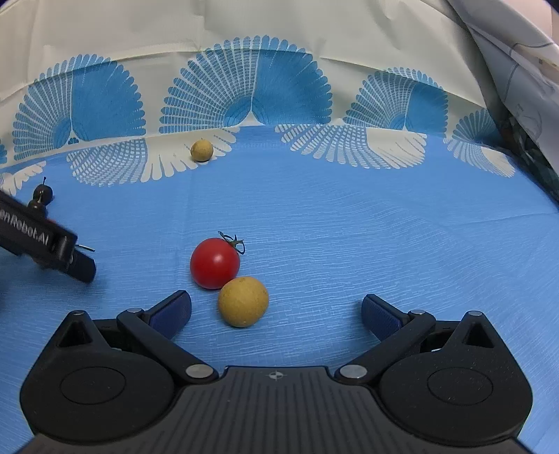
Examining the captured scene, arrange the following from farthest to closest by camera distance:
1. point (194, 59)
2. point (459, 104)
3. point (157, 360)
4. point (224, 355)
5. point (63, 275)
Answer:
point (459, 104), point (194, 59), point (63, 275), point (224, 355), point (157, 360)

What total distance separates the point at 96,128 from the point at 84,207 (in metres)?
0.194

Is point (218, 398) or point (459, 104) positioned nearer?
point (218, 398)

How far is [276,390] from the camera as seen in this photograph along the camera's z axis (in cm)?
5.1

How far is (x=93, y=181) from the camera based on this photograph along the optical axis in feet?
0.823

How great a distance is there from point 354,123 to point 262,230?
1.047 ft

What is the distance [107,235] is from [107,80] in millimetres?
280

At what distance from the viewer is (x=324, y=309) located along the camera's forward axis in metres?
0.148

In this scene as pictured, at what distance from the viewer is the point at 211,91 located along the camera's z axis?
0.341m

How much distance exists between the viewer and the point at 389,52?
35.6 centimetres

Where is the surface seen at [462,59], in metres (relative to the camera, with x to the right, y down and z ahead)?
(0.410, -0.386, 0.370)

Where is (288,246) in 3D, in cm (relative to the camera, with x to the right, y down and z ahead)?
(0.8, 0.9, 19.0)

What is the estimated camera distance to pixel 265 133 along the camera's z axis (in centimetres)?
34.8

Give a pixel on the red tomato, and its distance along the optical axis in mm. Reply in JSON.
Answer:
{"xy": [215, 263], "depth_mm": 150}

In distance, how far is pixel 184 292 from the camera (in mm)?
133

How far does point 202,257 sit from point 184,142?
0.236m

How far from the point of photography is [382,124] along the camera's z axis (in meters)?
0.427

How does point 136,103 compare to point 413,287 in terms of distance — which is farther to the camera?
point 136,103
